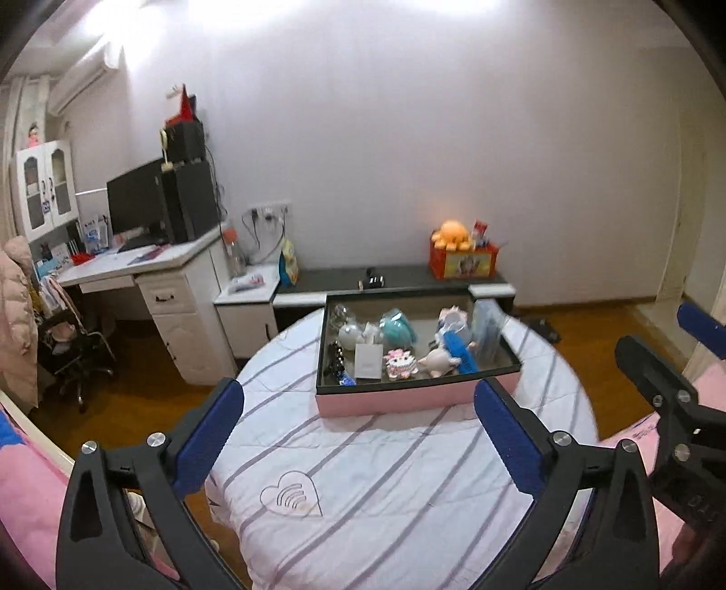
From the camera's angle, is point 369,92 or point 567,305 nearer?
point 369,92

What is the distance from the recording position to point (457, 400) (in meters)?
0.338

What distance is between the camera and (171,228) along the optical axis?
1.065 meters

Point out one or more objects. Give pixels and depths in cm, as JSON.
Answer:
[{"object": "striped tablecloth", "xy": [386, 477], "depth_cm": 26.2}]

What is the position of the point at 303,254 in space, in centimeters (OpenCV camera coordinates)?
(-29.1, -24.5, 150.0)

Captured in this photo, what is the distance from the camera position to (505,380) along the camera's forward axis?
1.083 ft

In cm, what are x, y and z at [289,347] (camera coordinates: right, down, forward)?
(-11.5, 8.4, 47.0)

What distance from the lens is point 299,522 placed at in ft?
0.704

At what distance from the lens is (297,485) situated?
25.3cm

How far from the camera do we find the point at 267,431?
320mm

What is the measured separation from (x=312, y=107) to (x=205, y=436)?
1.435 metres

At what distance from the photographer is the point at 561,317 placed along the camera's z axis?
5.349 ft

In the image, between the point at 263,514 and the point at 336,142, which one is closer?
the point at 263,514

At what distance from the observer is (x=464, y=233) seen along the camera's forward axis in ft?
4.079

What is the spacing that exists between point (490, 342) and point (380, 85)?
50.90 inches

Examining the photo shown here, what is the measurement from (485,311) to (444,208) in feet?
3.755

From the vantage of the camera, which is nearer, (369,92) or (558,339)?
(369,92)

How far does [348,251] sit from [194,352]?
95.8 cm
